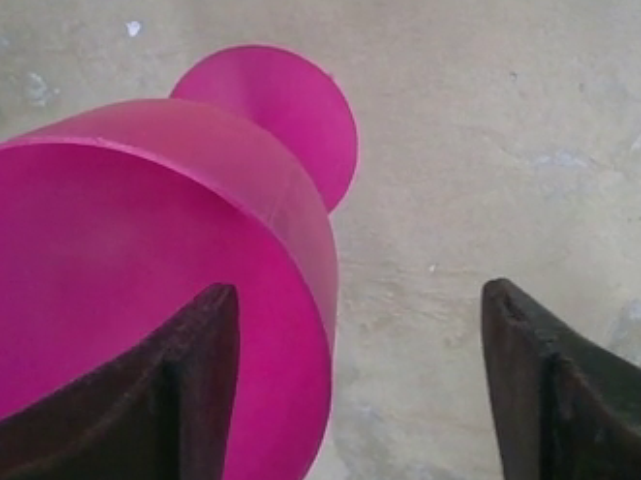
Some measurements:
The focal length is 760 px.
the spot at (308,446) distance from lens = 141 millimeters.
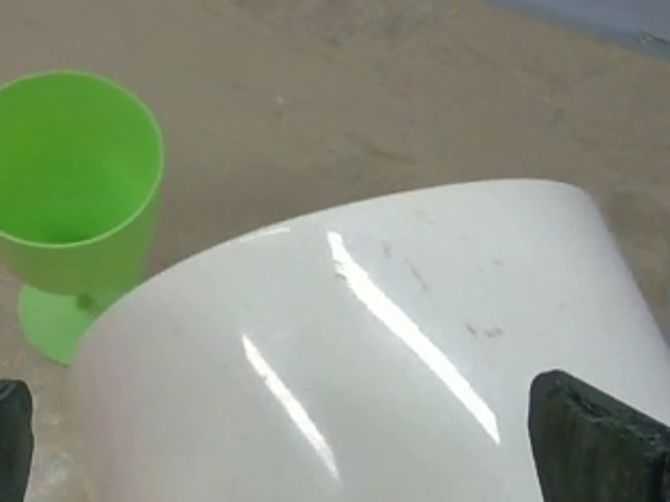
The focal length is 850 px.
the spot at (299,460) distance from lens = 228 millimeters.
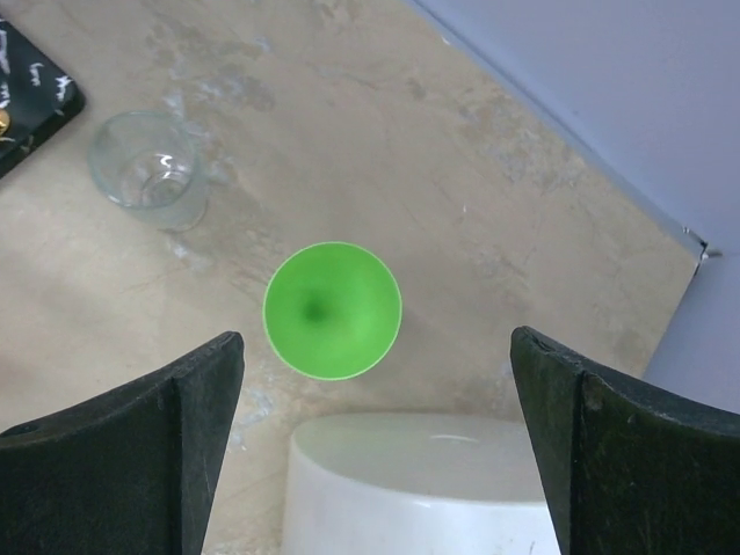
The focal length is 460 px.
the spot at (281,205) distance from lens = 436 millimeters.
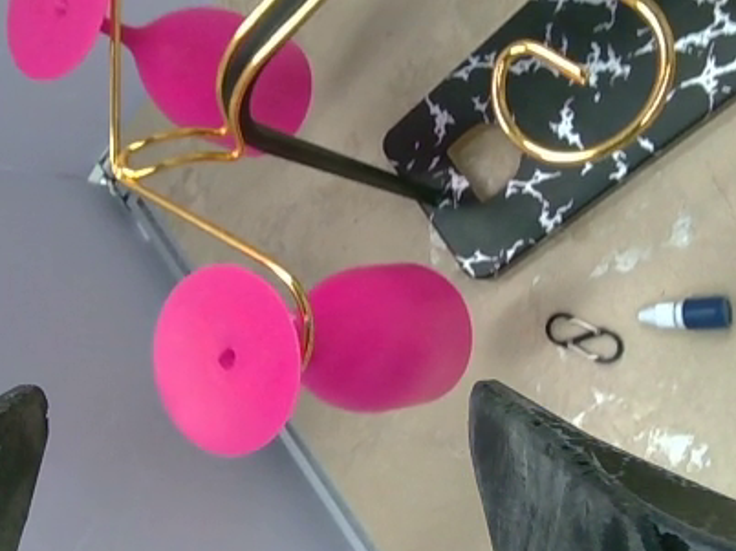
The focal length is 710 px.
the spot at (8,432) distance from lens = 121 millimeters.
